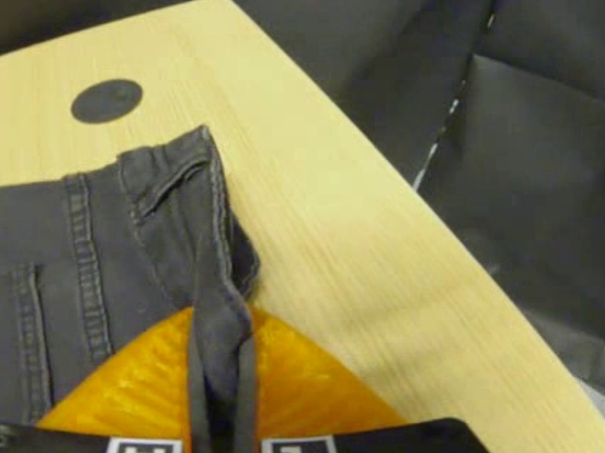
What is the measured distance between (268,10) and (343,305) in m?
0.41

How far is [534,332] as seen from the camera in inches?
6.75

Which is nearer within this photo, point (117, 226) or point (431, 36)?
point (117, 226)

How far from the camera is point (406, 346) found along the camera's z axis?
0.567 feet

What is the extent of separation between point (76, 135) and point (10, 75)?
0.15 metres

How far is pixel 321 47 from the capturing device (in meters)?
0.50

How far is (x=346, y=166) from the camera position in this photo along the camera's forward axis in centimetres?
24.1

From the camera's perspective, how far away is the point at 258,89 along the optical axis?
292mm

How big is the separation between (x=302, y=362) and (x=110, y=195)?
0.15m

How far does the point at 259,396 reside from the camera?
0.323ft

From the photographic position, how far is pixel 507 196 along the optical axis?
2.520 ft

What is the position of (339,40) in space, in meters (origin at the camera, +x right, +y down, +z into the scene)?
(0.051, -0.244, 0.496)

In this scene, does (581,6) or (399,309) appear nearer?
(399,309)

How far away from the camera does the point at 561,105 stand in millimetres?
592

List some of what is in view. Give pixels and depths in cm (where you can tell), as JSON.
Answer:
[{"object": "table", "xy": [329, 172], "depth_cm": 23.8}, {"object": "waistband", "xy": [198, 200]}]

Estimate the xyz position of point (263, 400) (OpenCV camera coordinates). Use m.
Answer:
(-0.007, 0.046, 0.097)

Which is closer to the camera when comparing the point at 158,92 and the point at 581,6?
the point at 158,92

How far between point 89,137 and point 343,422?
24.9 cm
